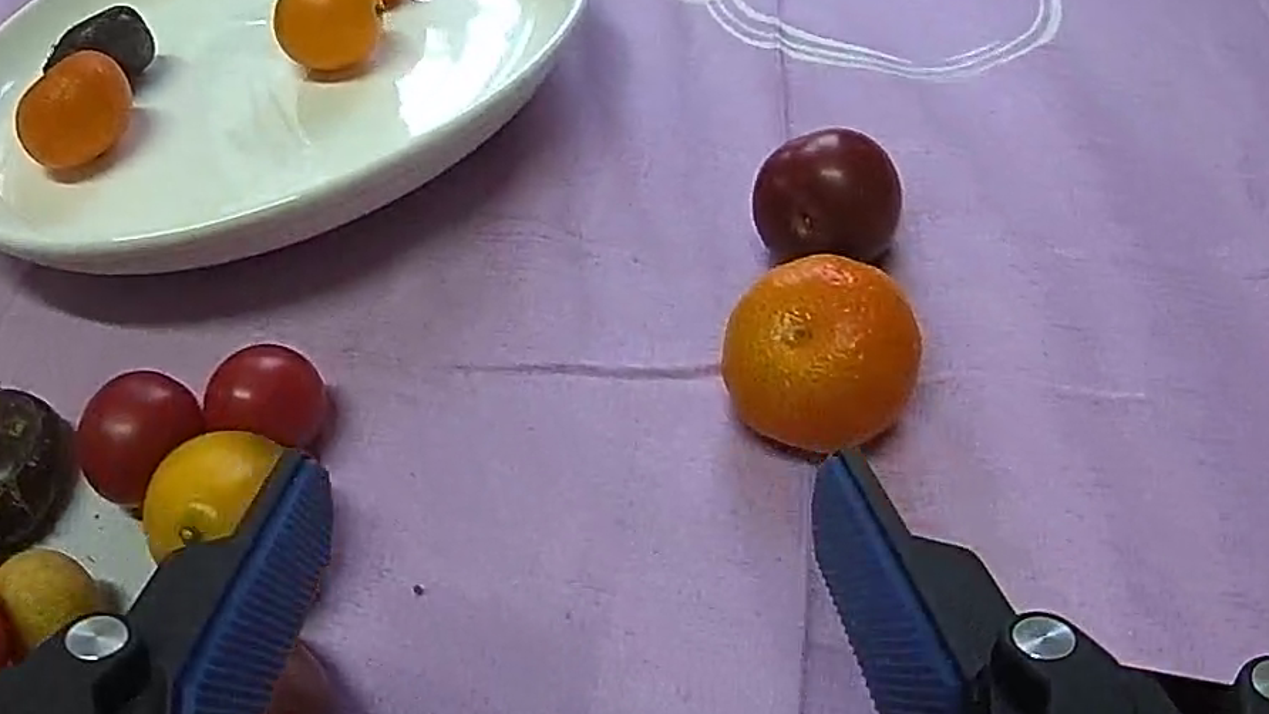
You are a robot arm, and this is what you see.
The orange located at (x=820, y=352) measures 4.3 cm across.
Measured from the camera, the closer of the orange located at (x=820, y=352) and the white plate located at (x=242, y=152) is the orange.
